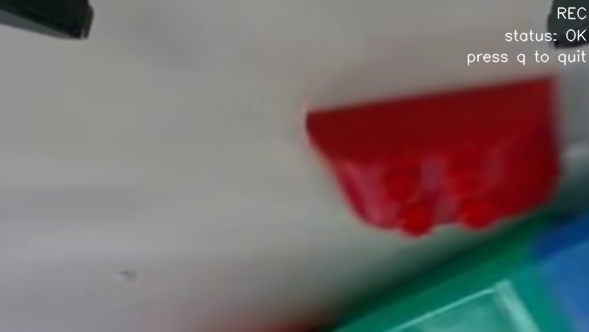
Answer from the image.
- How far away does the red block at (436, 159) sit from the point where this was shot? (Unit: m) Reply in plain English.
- The range from the camera to the red block at (436, 159) is 0.167m.
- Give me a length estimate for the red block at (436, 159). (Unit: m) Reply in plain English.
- The longest side of the red block at (436, 159) is approximately 0.059m.
